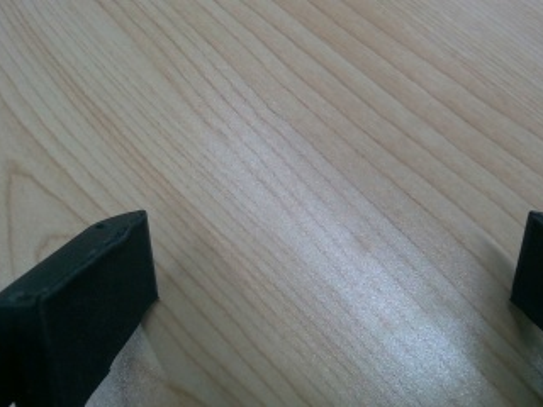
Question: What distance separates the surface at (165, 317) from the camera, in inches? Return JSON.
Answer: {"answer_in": 3.8}

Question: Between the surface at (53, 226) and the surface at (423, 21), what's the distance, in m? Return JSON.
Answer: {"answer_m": 0.146}

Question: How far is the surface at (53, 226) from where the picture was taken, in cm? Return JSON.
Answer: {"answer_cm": 11.0}

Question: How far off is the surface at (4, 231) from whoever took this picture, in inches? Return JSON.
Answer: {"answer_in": 4.3}

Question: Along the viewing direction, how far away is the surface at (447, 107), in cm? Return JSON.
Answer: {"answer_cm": 11.9}

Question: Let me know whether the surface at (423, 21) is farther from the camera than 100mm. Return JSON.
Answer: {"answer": true}

